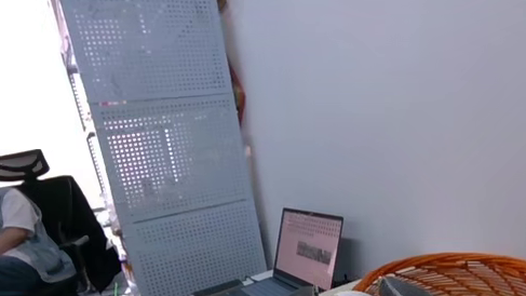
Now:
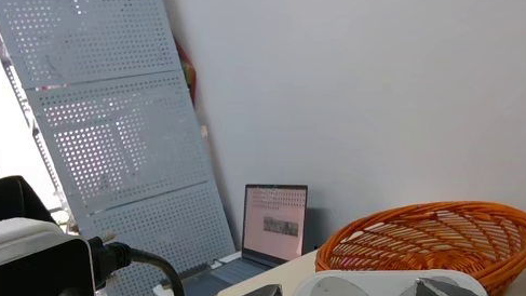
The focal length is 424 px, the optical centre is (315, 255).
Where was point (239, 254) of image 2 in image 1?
[270, 273]
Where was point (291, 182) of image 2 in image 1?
[327, 211]
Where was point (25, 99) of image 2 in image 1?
[88, 112]
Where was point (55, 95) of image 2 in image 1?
[115, 111]
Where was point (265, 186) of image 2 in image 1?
[302, 212]
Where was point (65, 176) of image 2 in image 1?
[116, 187]
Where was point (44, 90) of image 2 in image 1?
[106, 105]
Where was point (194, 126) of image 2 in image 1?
[239, 147]
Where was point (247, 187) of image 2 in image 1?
[285, 210]
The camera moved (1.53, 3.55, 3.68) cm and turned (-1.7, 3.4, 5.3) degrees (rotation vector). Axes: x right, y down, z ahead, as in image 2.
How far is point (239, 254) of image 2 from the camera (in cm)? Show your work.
Match in image 1: (270, 273)
Lens distortion: small
Corrected for the turn = (270, 273) rotated by (1.7, -3.4, -5.3) degrees = (246, 266)
Shift in y = 266 - 254 = 12 px
Pixels from centre = 266 - 255 = 11 px
Depth = (focal length * move down - pixels from centre * move ahead) / shift = (424 * 3.55 - 11 * 3.68) / 12 = (1505.2 - 40.48) / 12 = 1464.72 / 12 = 122.1 cm
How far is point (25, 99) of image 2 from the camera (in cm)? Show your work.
Match in image 1: (88, 112)
Lens distortion: too large to triangulate
Depth ~ 110.0 cm
